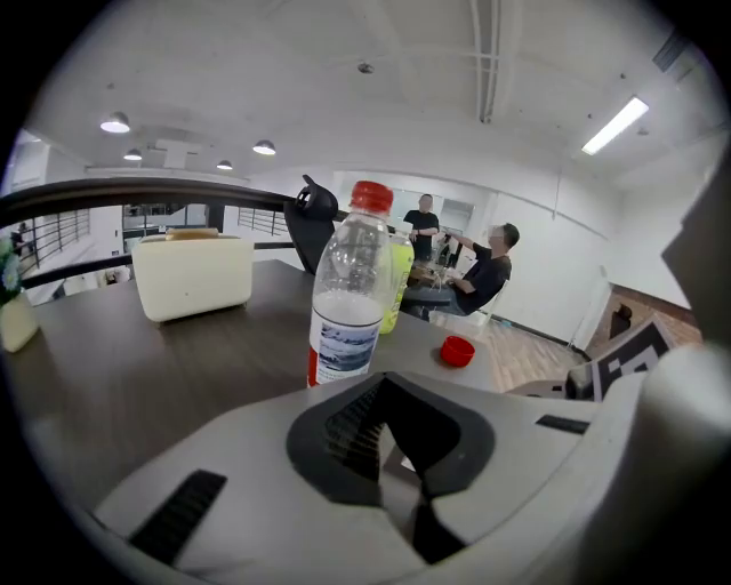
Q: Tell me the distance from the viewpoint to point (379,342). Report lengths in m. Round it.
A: 0.3 m.
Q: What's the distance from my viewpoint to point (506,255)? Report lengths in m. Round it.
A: 1.1 m.
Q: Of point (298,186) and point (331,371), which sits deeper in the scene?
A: Point (298,186).
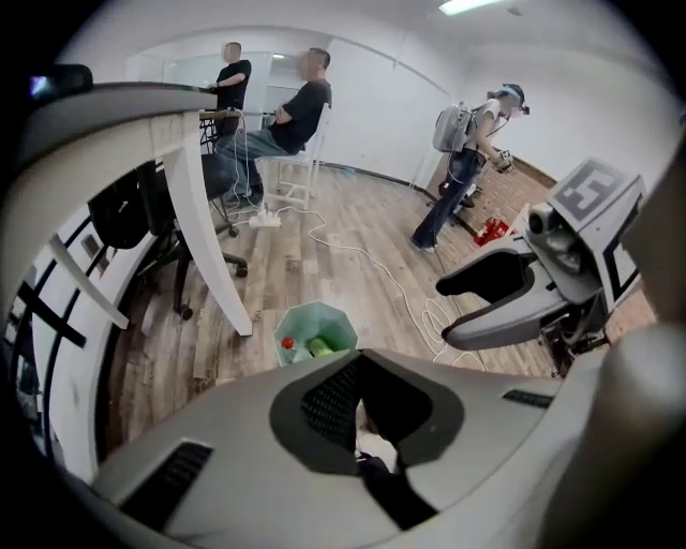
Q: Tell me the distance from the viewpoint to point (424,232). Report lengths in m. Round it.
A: 1.3 m.
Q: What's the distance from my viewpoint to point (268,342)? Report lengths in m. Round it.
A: 0.6 m.
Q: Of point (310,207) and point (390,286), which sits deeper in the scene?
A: Point (310,207).
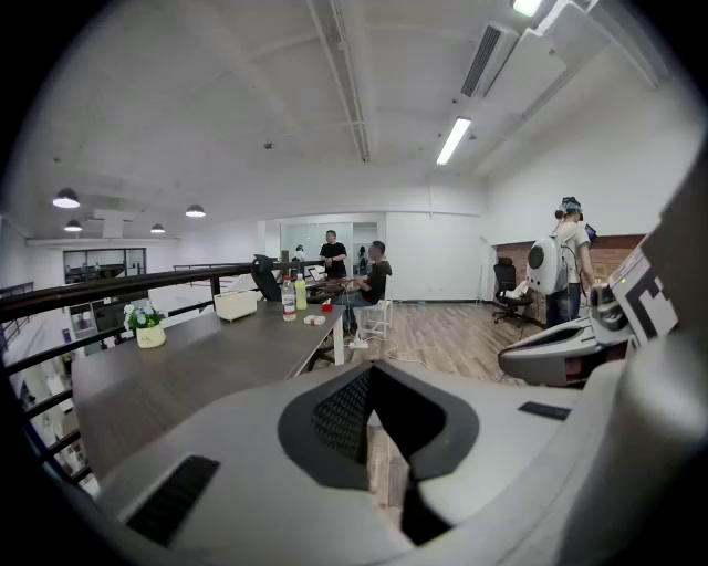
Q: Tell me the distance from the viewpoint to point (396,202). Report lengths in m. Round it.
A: 3.3 m.
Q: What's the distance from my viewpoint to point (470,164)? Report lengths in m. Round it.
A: 2.8 m.
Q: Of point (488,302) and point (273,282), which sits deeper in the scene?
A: Point (488,302).
